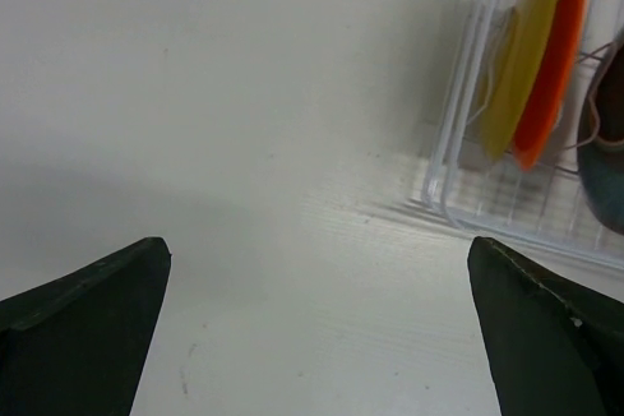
Which side of the yellow plate at [517, 59] do I nudge, left or right, so it ends up closer to the middle of the image? right
If the orange plate at [551, 83] were slid sideways to the farther side edge of the photo, which edge would it reach, left or right? left
